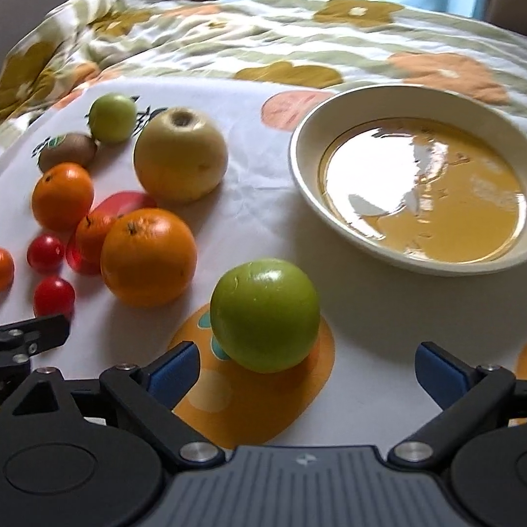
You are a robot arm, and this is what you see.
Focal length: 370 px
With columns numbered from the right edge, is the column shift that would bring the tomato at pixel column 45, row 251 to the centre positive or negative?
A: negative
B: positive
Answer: A
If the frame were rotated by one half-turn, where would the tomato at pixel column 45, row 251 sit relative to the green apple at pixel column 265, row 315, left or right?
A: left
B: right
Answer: B
